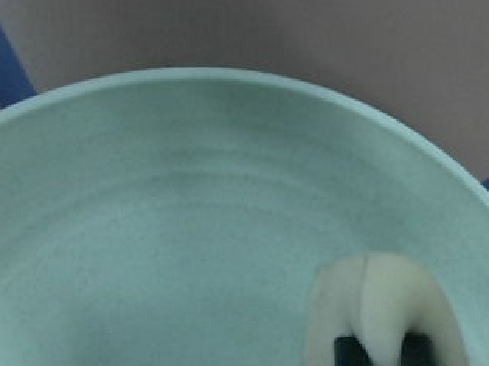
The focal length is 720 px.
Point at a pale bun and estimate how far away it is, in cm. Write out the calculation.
Location: (371, 293)
Opposite edges: (306, 332), (461, 330)
Size in the image = sqrt((461 - 306)**2 + (332 - 330)**2) = 155 px
Physical size ~ 3.7 cm
Depth = focal length * physical size / size in the image = 720 * 3.7 / 155 = 17.2 cm
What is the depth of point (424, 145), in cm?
19.6
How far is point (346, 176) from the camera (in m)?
0.200
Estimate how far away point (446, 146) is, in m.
0.223
